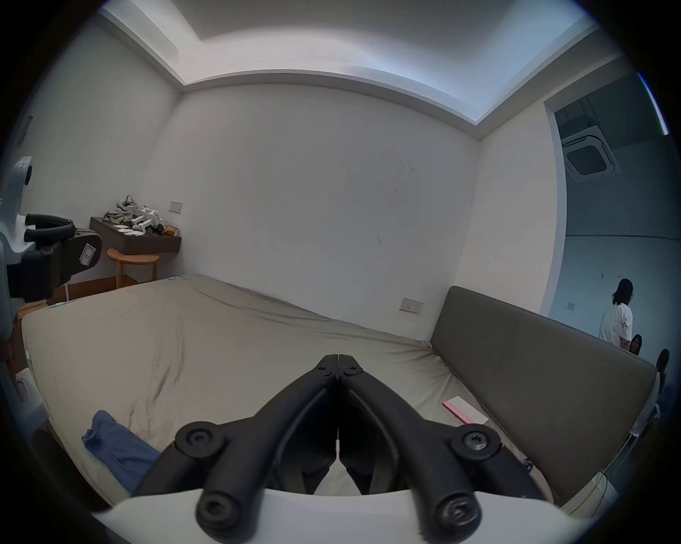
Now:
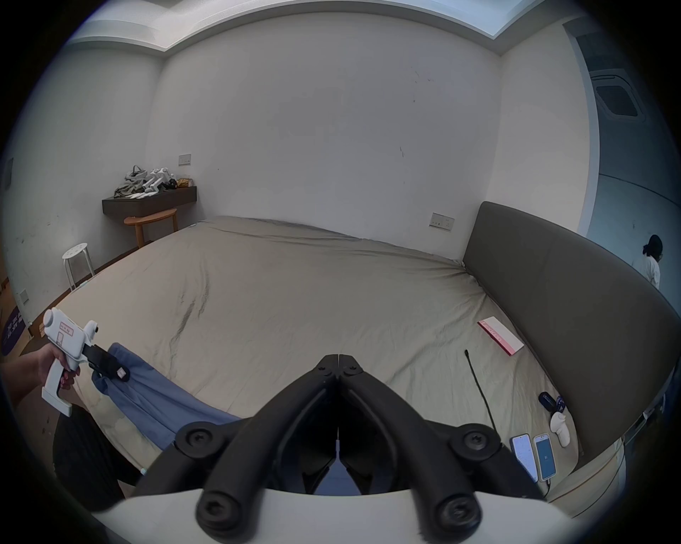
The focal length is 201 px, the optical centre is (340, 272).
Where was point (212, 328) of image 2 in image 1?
[188, 399]
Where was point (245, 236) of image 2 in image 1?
[221, 304]
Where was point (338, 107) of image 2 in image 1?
[326, 190]
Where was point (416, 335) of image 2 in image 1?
hidden
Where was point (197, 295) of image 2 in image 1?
[173, 361]
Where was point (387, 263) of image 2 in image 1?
[356, 347]
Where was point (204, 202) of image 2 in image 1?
[185, 255]
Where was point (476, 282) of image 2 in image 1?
[442, 362]
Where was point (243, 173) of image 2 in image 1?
[228, 237]
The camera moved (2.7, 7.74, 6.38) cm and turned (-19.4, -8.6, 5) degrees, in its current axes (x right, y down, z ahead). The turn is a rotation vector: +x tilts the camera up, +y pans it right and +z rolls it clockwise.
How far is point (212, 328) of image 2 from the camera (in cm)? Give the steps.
Same point in image 1: (188, 399)
Lens distortion: too large to triangulate
Estimated depth: about 47.4 cm
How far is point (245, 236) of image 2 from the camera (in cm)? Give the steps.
Same point in image 1: (221, 304)
Lens distortion: too large to triangulate
Estimated depth: about 109.7 cm
